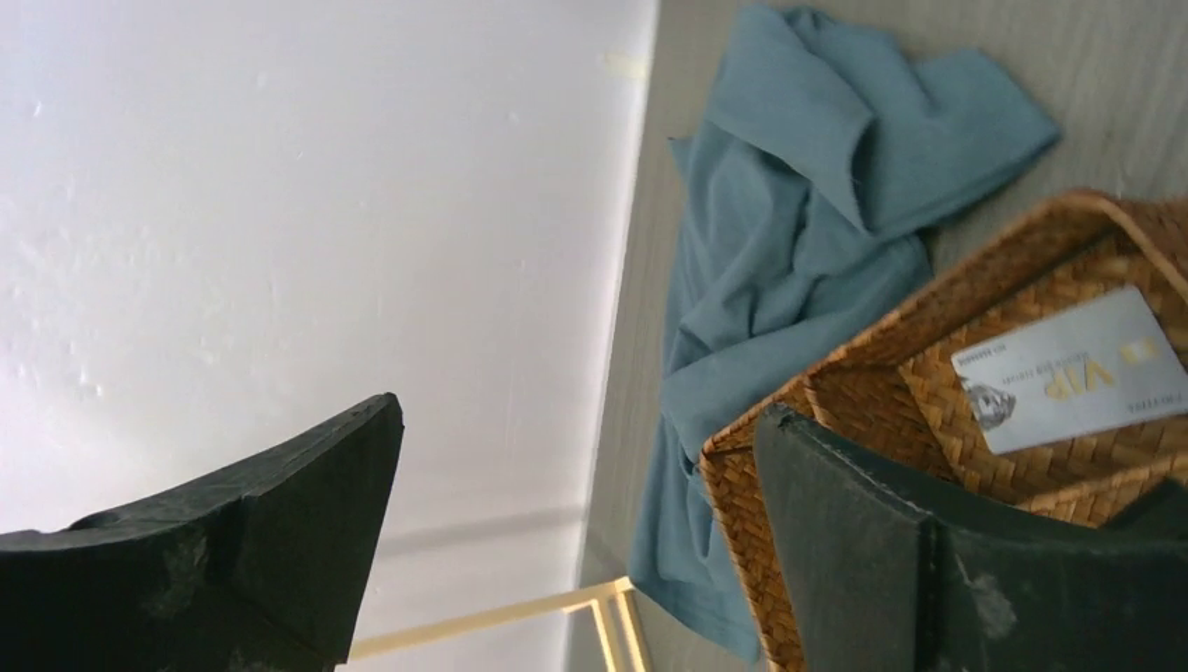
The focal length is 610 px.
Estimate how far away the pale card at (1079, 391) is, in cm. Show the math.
Physical span ≈ 5.3 cm
Endpoints: (1049, 318), (1096, 431)
Span in pixels = √((1096 − 1049)² + (431 − 318)²) = 122 px
Distance from the camera = focal length × physical span / span in pixels = 610 × 5.3 / 122 = 26.5 cm
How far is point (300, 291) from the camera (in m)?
0.531
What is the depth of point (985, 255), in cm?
23.4
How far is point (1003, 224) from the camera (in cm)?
29.4
